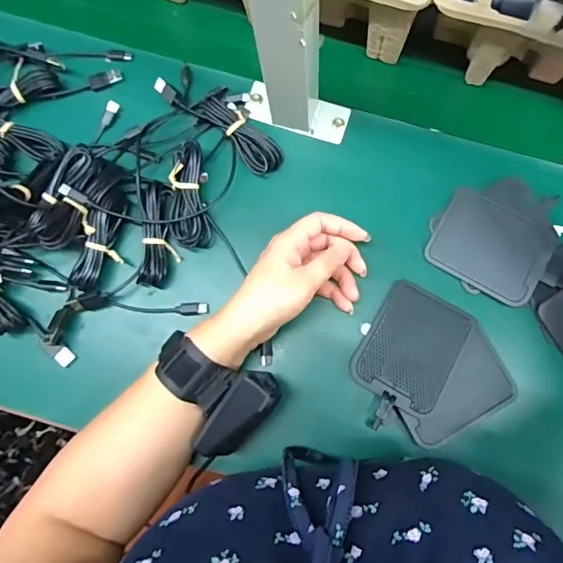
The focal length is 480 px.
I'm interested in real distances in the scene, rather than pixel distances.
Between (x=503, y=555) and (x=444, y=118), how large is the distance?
1.507ft

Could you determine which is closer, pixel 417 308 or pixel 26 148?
pixel 417 308

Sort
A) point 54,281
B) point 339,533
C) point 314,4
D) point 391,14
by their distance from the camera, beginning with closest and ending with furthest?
point 339,533 < point 314,4 < point 391,14 < point 54,281

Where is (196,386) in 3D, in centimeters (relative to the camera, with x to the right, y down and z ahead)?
(-5.9, 7.4, 36.7)

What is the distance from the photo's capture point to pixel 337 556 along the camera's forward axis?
0.800ft

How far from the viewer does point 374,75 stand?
20.27 inches

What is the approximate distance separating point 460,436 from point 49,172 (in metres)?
0.412

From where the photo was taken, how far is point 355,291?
0.401 metres

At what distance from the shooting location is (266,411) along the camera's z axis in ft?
1.170

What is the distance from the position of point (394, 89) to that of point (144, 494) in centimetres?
46.6

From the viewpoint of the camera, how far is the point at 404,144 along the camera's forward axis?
436 mm

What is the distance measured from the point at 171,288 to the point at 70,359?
98mm

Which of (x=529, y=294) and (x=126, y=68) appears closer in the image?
(x=529, y=294)

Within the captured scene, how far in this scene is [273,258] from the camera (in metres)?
0.366

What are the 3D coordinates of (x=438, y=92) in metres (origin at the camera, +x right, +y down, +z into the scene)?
(0.187, -0.223, 0.524)

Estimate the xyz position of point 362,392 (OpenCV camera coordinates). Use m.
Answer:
(0.073, 0.094, 0.418)

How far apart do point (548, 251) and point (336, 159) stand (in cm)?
21.2

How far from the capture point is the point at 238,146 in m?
0.436

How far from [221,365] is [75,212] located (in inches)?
7.28

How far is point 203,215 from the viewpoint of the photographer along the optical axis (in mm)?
433

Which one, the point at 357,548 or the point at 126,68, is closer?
the point at 357,548

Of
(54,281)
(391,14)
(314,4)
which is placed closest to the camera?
(314,4)

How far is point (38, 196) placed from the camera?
1.378 feet
